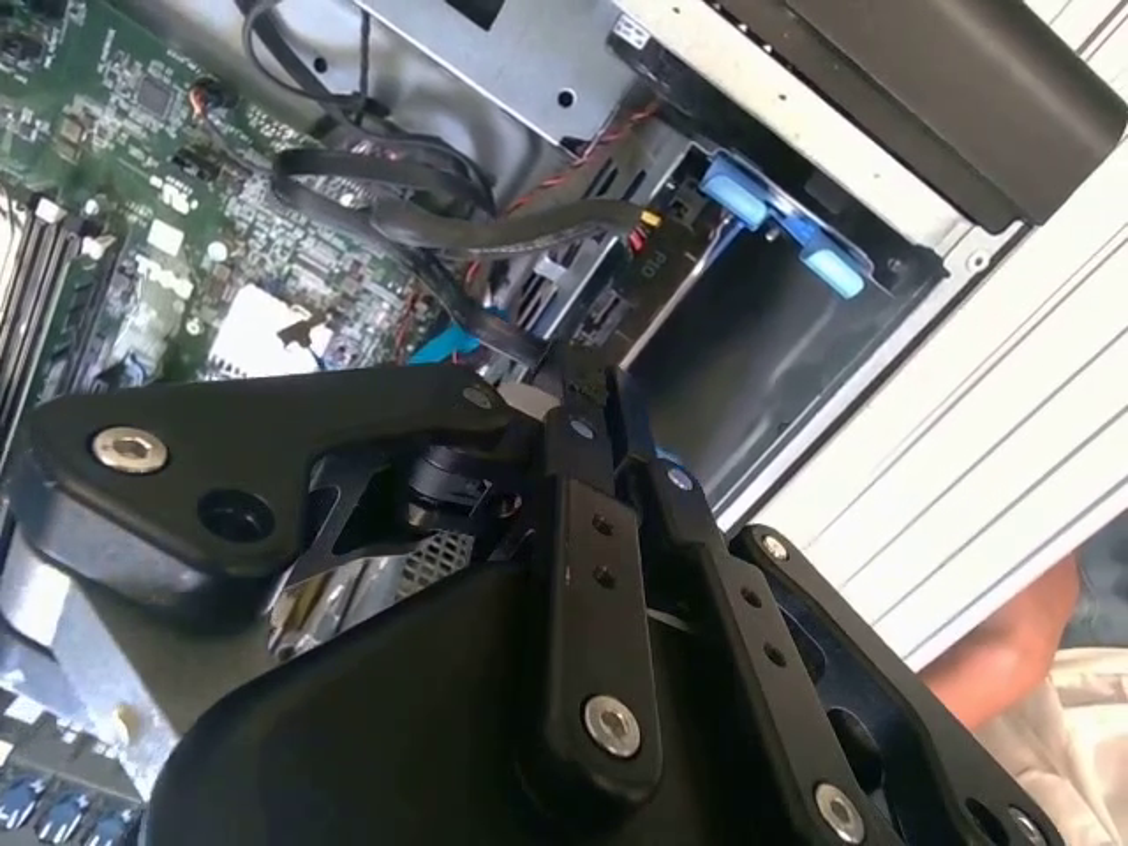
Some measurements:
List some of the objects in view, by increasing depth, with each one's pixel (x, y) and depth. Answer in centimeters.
blue plastic latch: [725, 182], 16.2 cm
blue plastic latch: [822, 256], 17.0 cm
green motherboard: [140, 242], 30.7 cm

